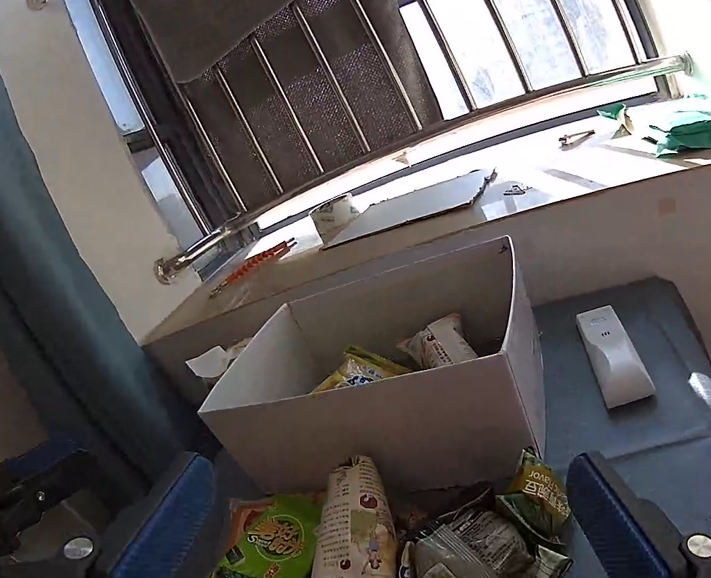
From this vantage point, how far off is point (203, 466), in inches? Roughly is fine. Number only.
4
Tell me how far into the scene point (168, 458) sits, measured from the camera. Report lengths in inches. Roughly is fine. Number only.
29
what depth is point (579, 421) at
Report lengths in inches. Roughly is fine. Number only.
12
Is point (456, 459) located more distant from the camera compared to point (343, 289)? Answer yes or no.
no
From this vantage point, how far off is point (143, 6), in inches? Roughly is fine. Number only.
34
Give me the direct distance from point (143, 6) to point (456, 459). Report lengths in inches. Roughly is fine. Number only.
49
